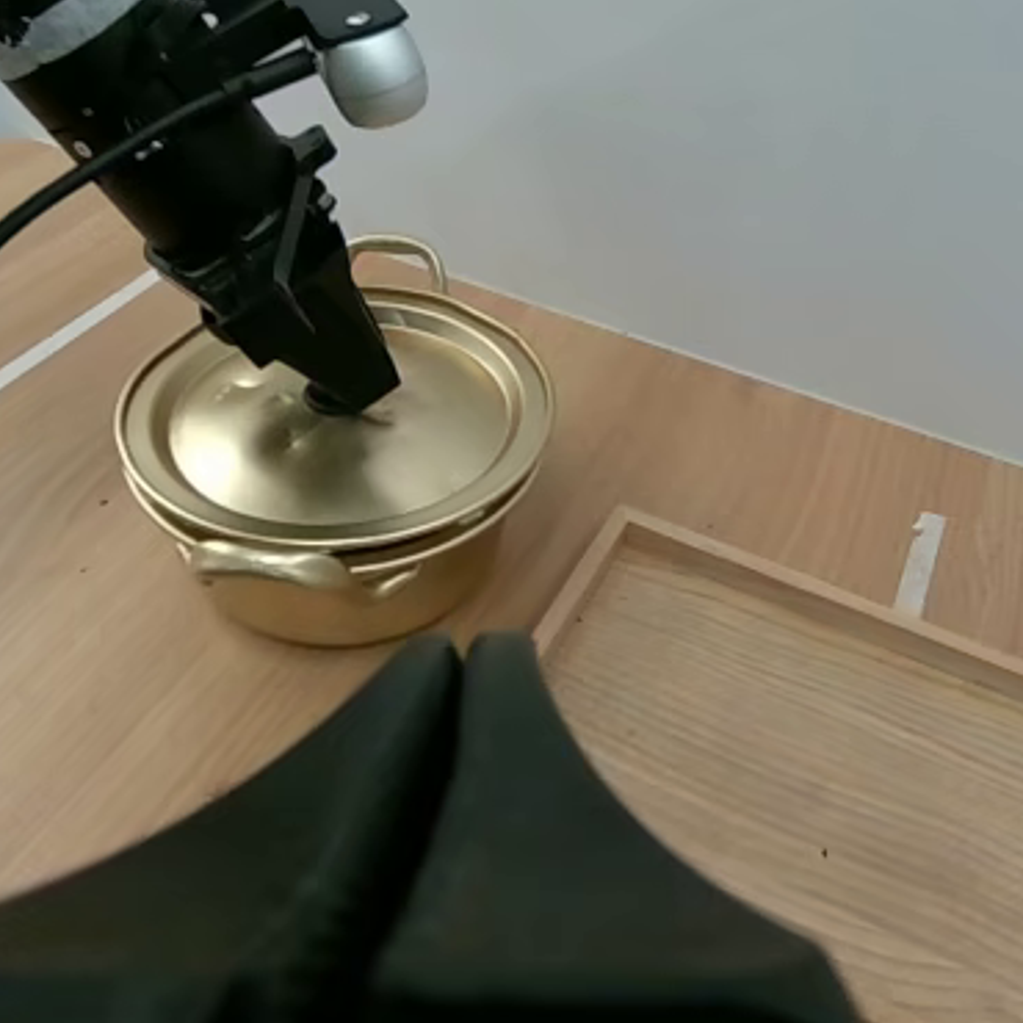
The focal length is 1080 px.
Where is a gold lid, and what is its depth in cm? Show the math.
Pixel: (225, 443)
Opposite edges: (131, 476), (545, 376)
Apparent size = sqrt((545 - 131)^2 + (476 - 376)^2) = 426 px
Physical size ≈ 16.5 cm
Distance = focal length * physical size / apparent size = 1080 * 16.5 / 426 = 41.8 cm
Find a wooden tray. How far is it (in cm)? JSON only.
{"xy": [1016, 858], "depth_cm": 37.0}
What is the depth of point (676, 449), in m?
0.538
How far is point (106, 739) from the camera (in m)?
0.387
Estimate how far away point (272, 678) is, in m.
0.413
